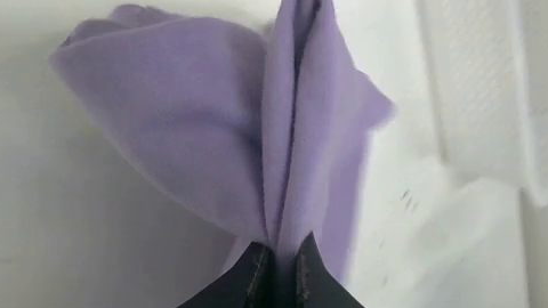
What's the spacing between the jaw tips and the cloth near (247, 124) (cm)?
4.5 cm.
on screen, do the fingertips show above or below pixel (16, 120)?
Below.
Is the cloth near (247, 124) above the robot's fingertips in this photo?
Yes.
